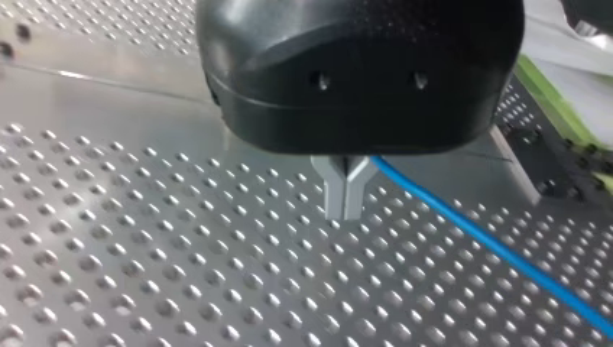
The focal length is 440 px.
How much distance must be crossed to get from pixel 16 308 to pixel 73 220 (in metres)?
0.054

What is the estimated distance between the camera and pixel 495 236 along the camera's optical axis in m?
0.311

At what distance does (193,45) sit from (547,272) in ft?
1.115

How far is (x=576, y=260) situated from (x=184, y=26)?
1.270 ft

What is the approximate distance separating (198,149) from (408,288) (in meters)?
0.163

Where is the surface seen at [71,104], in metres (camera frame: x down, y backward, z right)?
(-0.056, -0.298, -0.162)

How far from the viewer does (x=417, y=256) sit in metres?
0.278

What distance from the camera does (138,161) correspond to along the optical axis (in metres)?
0.276

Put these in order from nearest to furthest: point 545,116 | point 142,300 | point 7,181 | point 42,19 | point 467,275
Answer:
point 142,300 → point 7,181 → point 467,275 → point 42,19 → point 545,116

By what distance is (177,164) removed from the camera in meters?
0.282

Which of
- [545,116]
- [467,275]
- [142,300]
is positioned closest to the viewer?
[142,300]

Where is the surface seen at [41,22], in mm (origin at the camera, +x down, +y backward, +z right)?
(-136, -362, -223)

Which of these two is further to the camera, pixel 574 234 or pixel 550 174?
pixel 550 174

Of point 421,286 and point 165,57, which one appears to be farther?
point 165,57

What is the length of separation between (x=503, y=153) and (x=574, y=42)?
0.515m

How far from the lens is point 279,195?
11.26 inches

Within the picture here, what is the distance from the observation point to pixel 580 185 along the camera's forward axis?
39.4cm

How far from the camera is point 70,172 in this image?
255 mm

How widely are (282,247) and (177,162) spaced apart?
91 mm

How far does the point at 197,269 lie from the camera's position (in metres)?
0.230

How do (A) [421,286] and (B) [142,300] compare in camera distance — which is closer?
(B) [142,300]

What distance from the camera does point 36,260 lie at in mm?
211

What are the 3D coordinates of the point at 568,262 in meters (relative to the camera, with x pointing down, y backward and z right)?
(0.053, -0.312, 0.182)
